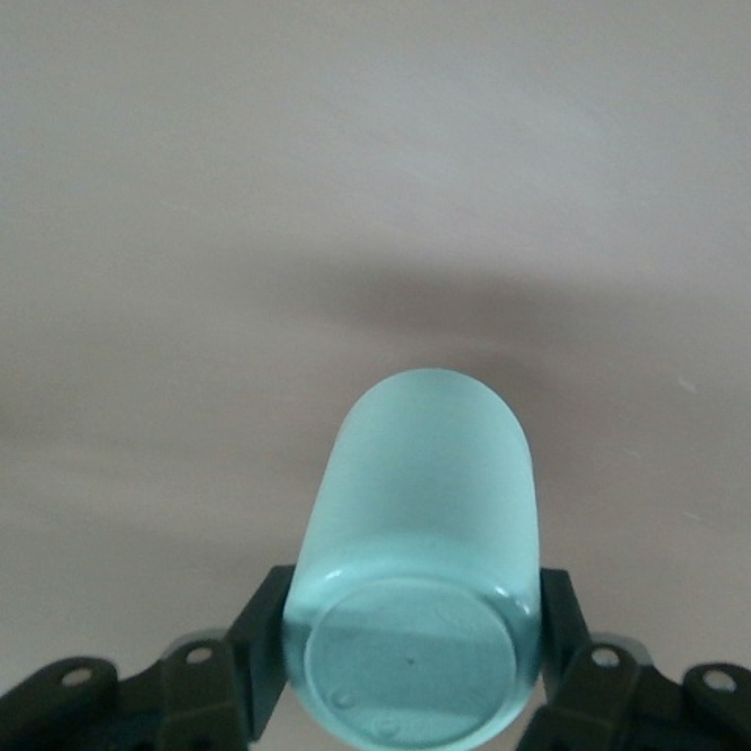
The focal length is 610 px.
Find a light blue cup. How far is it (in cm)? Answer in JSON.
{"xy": [413, 610], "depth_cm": 12.6}
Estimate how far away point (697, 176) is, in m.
0.302
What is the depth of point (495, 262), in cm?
31.6
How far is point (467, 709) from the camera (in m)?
0.131
